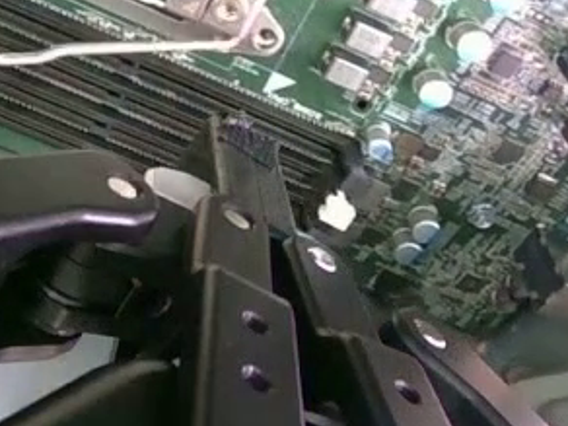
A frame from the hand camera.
> Need to know if pixel [345, 368] is further from the camera than pixel [249, 80]. Answer yes or no.
no
> depth from camera for pixel [244, 397]
Roughly is fine.
Around 8 centimetres.
> Is pixel [530, 78] less than 27 centimetres from the camera? Answer yes or no.
yes
> How far into the scene is pixel [426, 49], counting from the camera? Roughly is fine.
Around 20 centimetres.
> Give me the direct distance from pixel [249, 80] to pixel [244, 397]. Roughly is fine.
Straight line: 14 centimetres.
> Please tell me the depth of pixel [308, 356] as seen from the camera. Roughly is fine.
Close to 11 centimetres.
